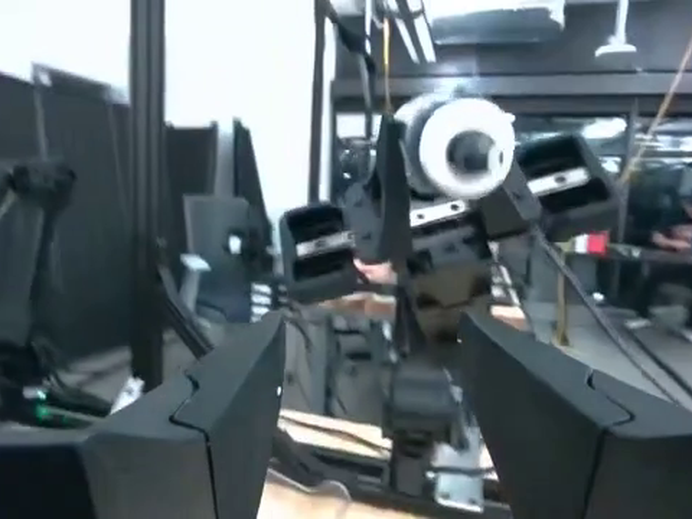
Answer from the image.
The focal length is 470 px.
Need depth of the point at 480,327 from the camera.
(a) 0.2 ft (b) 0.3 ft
b
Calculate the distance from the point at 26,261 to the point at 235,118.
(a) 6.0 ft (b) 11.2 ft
b
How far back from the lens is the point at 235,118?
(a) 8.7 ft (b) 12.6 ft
b
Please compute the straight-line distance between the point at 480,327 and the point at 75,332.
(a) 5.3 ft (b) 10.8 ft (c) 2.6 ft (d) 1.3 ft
b
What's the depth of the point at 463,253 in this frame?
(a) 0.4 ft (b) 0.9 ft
b
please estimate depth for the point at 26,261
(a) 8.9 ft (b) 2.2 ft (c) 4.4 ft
b
